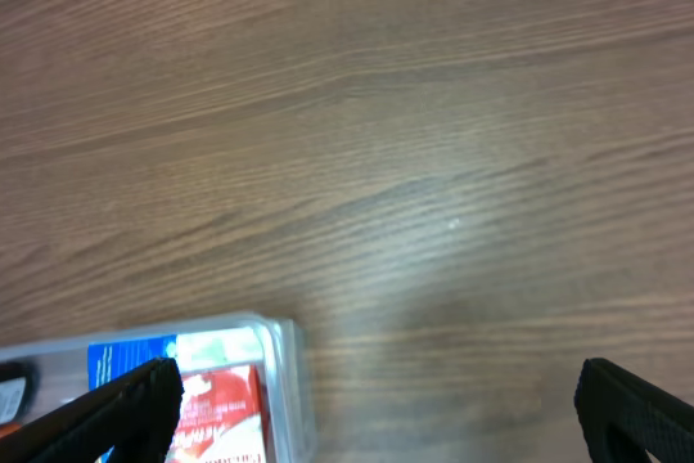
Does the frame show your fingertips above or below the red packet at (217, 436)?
The fingertips appear above the red packet at (217, 436) in the frame.
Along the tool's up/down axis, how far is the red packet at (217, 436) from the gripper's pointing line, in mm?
A correction of 165mm down.
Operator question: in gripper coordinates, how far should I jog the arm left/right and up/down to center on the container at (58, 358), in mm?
You'd move 284mm to the left and 188mm down.
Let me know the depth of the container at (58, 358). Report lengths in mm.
I'd estimate 371mm.
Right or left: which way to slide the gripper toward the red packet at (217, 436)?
It's left for the red packet at (217, 436).
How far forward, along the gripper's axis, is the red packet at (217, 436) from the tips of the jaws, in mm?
Looks like 119mm.
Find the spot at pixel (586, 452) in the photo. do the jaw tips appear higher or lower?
The jaw tips are higher in the photo.
